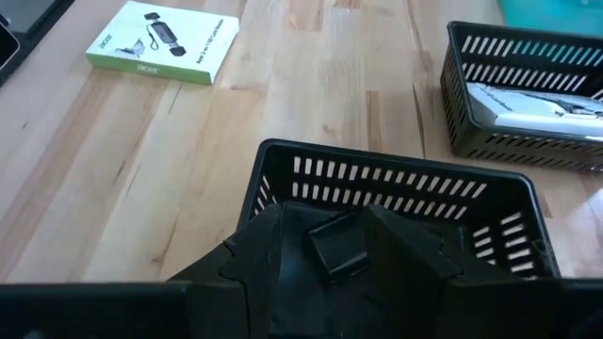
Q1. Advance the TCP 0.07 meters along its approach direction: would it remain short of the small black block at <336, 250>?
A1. Nope.

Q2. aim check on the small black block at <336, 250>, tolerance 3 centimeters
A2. Nope.

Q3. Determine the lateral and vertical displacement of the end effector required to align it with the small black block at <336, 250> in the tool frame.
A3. 0.009 meters right, 0.047 meters down.

